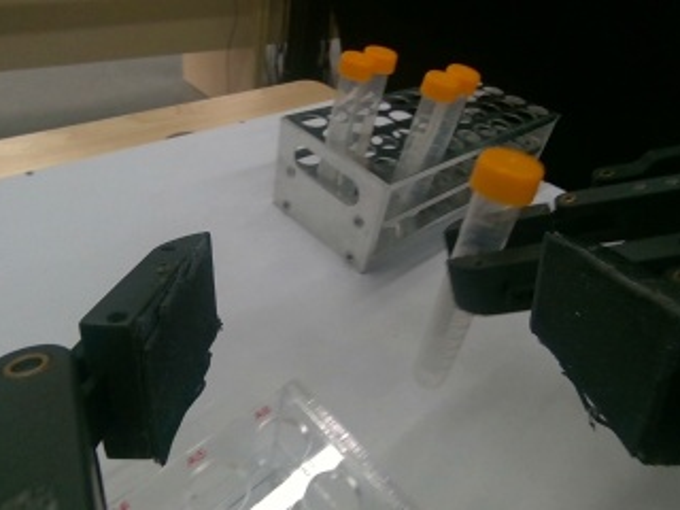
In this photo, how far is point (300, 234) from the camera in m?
0.344

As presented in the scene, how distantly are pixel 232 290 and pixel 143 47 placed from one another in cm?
147.6

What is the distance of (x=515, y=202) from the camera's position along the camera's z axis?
0.146 meters

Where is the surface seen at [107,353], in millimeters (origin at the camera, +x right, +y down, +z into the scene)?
(-35, 15, 68)

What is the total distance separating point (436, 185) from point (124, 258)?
21.5cm

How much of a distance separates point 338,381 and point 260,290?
3.18 inches

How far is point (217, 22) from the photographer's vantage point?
1574 millimetres

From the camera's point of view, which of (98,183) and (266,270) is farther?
(98,183)

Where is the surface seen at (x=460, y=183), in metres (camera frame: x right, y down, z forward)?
(0.091, -0.054, 0.353)

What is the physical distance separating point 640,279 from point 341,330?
0.215 metres

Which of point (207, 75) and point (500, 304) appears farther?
point (207, 75)

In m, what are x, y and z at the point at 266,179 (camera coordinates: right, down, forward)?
(-0.063, -0.065, 0.394)

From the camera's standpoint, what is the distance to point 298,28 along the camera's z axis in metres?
1.408

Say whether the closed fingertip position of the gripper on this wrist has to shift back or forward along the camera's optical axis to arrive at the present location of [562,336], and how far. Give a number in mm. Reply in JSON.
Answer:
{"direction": "back", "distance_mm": 21}

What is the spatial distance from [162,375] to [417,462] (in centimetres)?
18.2

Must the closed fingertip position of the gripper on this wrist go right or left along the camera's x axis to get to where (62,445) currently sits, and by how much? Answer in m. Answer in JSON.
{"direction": "left", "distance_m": 0.038}

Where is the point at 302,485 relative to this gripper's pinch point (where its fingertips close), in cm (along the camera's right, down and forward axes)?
(-1.8, 6.7, 2.5)

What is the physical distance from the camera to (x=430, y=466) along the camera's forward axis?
0.223 m

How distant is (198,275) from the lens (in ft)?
0.292

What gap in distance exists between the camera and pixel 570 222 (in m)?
0.178

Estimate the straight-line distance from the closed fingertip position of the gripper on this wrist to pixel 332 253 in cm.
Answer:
22.2

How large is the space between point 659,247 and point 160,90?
2320 mm

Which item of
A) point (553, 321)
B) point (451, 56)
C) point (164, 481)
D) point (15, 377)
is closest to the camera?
point (15, 377)

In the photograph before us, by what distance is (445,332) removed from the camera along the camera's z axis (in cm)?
18.8

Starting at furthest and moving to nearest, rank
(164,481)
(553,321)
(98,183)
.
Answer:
(98,183)
(164,481)
(553,321)

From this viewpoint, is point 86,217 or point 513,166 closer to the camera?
point 513,166

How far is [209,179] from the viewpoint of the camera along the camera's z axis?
0.380m
